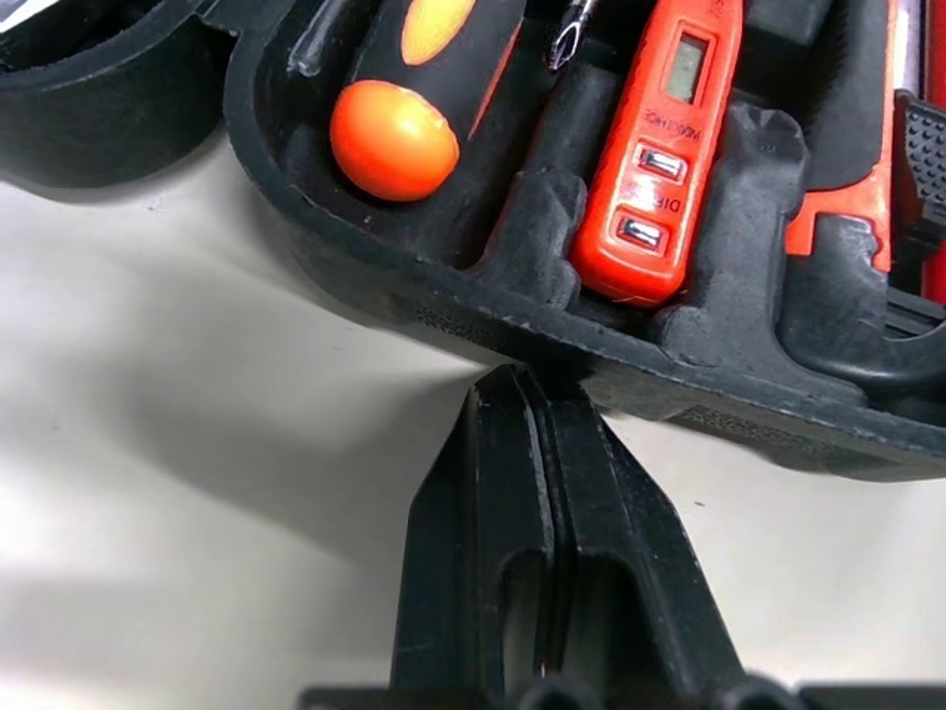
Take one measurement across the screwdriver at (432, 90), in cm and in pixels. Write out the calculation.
Physical size ~ 2.2 cm
Opposite edges: (357, 57), (484, 113)
Size in pixels = sqrt((484 - 357)**2 + (113 - 57)**2) = 139 px
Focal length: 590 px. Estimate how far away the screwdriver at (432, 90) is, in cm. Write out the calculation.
Distance = focal length * physical size / size in pixels = 590 * 2.2 / 139 = 9.3 cm
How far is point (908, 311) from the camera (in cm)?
9.3
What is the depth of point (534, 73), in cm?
11.2
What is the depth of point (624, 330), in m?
0.092
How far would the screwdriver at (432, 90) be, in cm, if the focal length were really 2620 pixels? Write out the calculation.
Distance = focal length * physical size / size in pixels = 2620 * 2.2 / 139 = 41.5 cm
